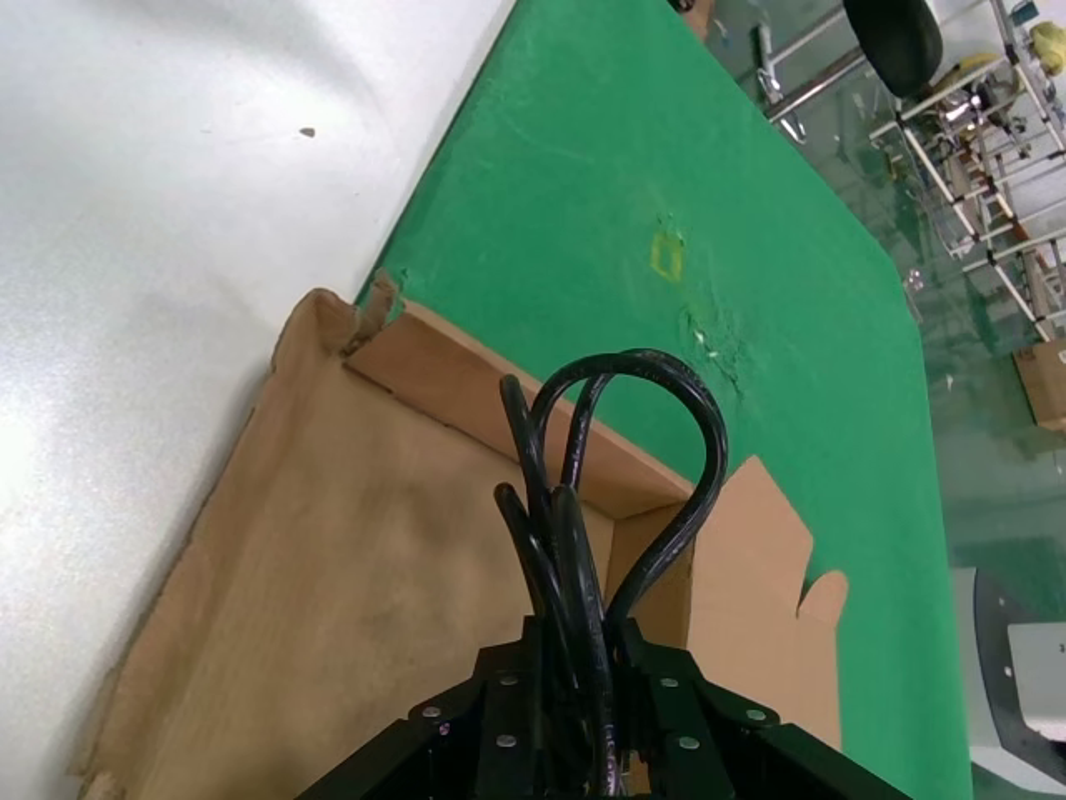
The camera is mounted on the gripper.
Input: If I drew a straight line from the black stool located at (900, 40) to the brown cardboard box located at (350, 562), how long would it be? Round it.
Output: Just about 2.11 m.
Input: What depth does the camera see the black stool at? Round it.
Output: Maybe 1.75 m.
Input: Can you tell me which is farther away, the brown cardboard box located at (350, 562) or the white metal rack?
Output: My answer is the white metal rack.
